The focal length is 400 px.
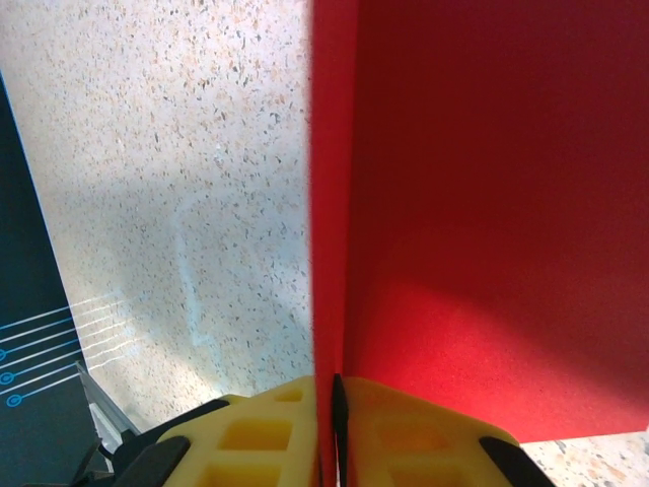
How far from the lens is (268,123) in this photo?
15.1cm

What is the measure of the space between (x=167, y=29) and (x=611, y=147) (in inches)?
7.41

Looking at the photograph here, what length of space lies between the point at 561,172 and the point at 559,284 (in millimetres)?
25

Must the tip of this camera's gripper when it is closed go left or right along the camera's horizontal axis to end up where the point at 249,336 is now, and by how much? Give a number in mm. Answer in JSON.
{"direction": "left", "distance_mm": 40}

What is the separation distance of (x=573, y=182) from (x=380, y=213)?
0.171ft

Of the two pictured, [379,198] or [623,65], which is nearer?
[623,65]

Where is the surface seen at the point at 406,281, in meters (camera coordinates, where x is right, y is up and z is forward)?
(0.024, -0.010, 0.118)

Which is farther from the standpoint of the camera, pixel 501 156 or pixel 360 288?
pixel 360 288

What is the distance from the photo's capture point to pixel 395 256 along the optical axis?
0.12m

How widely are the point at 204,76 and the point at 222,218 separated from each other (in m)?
0.06

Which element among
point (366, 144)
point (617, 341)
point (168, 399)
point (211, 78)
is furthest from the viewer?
point (168, 399)

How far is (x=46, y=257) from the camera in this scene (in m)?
0.55

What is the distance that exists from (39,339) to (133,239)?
408 millimetres

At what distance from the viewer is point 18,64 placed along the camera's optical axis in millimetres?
401

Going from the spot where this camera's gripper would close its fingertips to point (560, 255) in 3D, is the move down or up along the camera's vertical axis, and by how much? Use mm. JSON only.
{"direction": "up", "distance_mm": 33}

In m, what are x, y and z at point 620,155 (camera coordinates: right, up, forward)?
(0.056, 0.018, 0.075)

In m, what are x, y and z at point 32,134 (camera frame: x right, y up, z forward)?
(-0.329, 0.127, 0.440)

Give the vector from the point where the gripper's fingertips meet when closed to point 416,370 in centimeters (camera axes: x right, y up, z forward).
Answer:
(2.7, -0.4, 3.1)

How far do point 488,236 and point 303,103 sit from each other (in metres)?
0.08

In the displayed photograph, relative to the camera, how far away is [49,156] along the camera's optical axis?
1.355ft

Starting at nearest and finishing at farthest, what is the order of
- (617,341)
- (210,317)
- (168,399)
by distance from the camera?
(617,341) → (210,317) → (168,399)

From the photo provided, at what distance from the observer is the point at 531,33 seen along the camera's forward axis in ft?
0.27

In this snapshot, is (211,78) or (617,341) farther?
(211,78)

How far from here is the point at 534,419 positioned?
0.10 m

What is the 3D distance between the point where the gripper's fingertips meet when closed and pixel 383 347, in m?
0.04

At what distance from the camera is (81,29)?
260 millimetres

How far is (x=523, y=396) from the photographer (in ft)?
0.34
